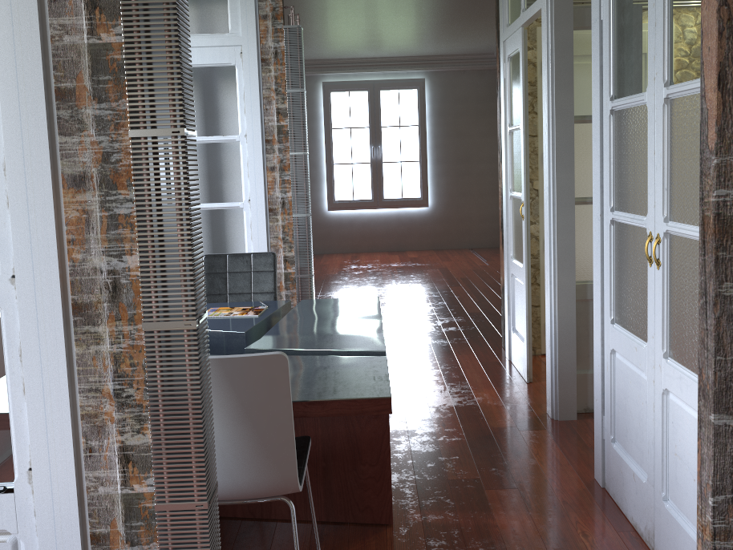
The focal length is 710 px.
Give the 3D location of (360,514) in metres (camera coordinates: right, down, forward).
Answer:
(-0.02, 0.93, 2.84)

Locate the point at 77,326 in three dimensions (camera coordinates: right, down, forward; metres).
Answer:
(-0.61, 0.11, 1.52)

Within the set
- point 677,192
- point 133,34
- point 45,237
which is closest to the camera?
point 133,34

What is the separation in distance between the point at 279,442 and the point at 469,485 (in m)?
1.41

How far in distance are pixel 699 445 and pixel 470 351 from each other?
3739 mm

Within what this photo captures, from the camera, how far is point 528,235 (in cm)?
435

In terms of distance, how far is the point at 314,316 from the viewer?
355 centimetres

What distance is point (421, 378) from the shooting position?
468cm

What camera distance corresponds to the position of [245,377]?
191 centimetres

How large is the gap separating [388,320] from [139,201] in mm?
4987

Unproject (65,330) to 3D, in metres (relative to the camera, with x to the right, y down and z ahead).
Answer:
(-0.64, 0.12, 1.54)

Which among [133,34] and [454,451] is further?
[454,451]

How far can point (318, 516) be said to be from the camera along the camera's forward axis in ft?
9.42

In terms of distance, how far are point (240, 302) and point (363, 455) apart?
1474 millimetres

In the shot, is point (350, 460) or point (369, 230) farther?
point (369, 230)

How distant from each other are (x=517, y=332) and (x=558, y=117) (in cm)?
168

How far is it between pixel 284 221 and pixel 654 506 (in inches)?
112

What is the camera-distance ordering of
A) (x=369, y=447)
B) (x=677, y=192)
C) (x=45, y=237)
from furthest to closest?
(x=369, y=447) → (x=677, y=192) → (x=45, y=237)

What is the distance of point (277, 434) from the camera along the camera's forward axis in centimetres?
198

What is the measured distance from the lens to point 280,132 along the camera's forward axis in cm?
452

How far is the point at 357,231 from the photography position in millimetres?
11205

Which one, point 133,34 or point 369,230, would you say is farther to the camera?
point 369,230

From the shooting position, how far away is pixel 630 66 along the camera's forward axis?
2.53m
